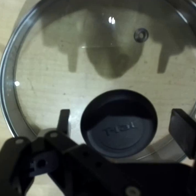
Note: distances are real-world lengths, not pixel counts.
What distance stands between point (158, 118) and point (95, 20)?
12.5cm

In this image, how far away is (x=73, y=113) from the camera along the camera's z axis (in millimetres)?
222

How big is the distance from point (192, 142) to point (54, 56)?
0.142 meters

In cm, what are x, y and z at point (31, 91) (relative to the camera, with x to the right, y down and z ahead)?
(-7.1, -0.7, 21.0)

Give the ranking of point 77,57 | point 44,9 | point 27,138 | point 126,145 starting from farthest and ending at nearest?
point 77,57, point 44,9, point 126,145, point 27,138

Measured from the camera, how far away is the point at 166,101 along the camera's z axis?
22.3cm

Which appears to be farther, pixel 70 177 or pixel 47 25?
pixel 47 25

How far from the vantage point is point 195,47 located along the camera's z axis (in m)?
0.202

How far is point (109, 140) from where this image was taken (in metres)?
0.136

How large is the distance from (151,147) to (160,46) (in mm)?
118

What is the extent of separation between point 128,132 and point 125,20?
0.111 m

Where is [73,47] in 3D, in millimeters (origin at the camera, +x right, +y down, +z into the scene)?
(-24, -49, 196)

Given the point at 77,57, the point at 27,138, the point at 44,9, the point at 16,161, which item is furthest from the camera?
the point at 77,57

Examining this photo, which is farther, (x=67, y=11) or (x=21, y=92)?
(x=21, y=92)

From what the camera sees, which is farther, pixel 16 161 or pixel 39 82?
pixel 39 82

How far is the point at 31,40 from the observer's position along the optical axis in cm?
19.1

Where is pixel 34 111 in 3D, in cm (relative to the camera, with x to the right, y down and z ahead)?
(-7.1, 1.5, 21.8)

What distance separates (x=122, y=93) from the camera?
0.419 feet

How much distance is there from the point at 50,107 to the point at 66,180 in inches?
5.03

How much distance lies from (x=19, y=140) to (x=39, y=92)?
0.111 meters

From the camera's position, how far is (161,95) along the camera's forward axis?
0.721 ft

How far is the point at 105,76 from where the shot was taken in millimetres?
208

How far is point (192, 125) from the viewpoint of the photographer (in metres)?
0.136
